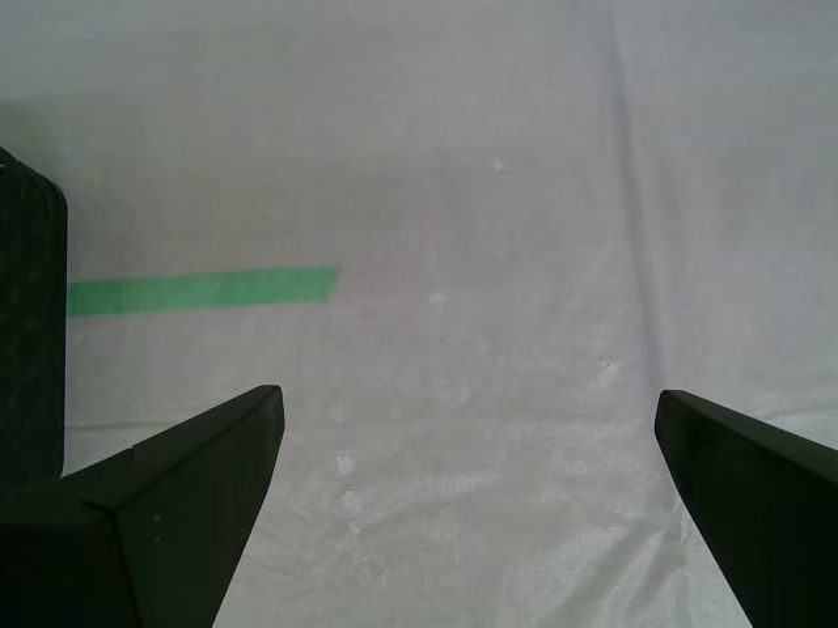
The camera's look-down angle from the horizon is 81°.
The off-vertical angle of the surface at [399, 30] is 90°.
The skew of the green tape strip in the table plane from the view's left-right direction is 3°.
